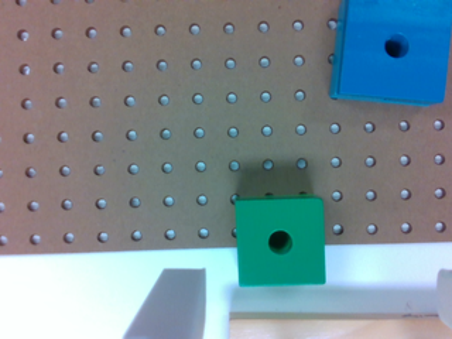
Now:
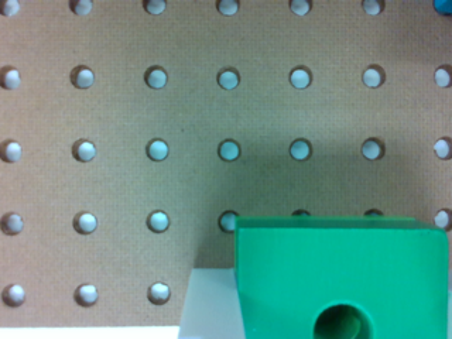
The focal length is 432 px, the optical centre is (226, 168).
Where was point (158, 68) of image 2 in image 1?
[200, 128]
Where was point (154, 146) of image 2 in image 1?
[199, 164]
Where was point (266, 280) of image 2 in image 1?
[250, 221]
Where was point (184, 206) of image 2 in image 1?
[214, 193]
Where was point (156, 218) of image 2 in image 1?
[200, 198]
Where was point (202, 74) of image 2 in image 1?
[221, 130]
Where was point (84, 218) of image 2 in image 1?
[167, 199]
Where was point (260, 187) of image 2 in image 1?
[249, 182]
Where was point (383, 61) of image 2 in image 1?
[305, 122]
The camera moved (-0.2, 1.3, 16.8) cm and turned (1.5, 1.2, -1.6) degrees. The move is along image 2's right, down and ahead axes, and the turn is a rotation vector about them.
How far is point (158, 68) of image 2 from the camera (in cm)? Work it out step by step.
Same point in image 1: (200, 128)
Lens distortion: small
With the camera's turn undone = (200, 128) rotated by (-1.5, -1.2, 1.6) degrees = (192, 138)
Shift in y = 138 - 68 = 70 px
Pixels from centre = 138 - 168 = -30 px
Depth = (focal length * move down - pixels from centre * move ahead) / shift = (432 * 1.3 - (-30) * 16.8) / 70 = (561.6 - (-504)) / 70 = 1065.6 / 70 = 15.2 cm
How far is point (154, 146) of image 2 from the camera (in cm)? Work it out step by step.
Same point in image 1: (199, 164)
Lens distortion: small
With the camera's turn undone = (199, 164) rotated by (-1.5, -1.2, 1.6) degrees = (190, 174)
Shift in x = 190 - 154 = 36 px
Pixels from centre = 190 - 226 = -36 px
Depth = (focal length * move right - pixels from centre * move ahead) / shift = (432 * (-0.2) - (-36) * 16.8) / 36 = (-86.4 - (-604.8)) / 36 = 518.4 / 36 = 14.4 cm
